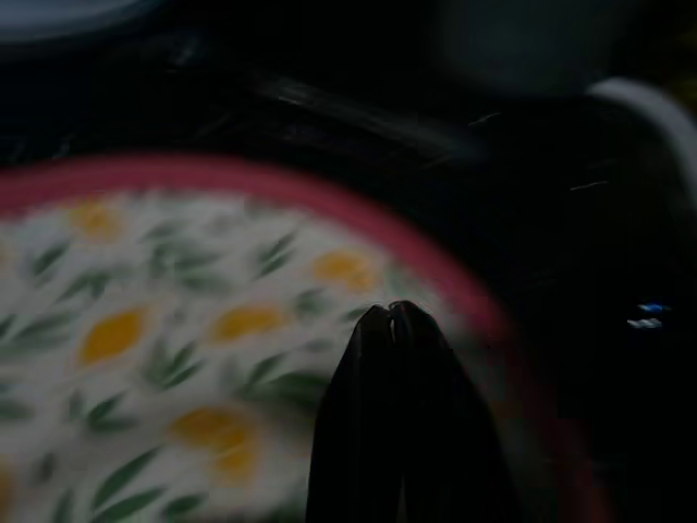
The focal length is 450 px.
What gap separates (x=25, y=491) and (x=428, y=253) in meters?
0.122

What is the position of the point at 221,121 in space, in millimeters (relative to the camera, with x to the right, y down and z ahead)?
(-64, -69, 216)

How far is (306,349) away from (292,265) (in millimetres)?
27

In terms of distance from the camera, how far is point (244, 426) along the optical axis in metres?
0.117

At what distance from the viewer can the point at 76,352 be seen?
12.2 cm

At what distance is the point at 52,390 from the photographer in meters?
0.116

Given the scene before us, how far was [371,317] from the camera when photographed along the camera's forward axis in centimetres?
9.0

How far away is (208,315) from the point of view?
0.431ft

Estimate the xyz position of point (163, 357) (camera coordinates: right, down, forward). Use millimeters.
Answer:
(-53, 28, 124)

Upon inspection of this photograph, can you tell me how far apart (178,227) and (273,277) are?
0.035 m

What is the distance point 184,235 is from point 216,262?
0.013 metres

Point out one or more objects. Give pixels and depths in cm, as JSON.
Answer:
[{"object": "floral plate", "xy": [164, 361], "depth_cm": 12.4}]

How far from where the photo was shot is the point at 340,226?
14.3cm

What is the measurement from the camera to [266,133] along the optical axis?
0.707ft

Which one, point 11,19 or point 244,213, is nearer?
point 244,213

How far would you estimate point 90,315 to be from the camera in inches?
4.98

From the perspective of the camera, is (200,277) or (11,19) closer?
(200,277)
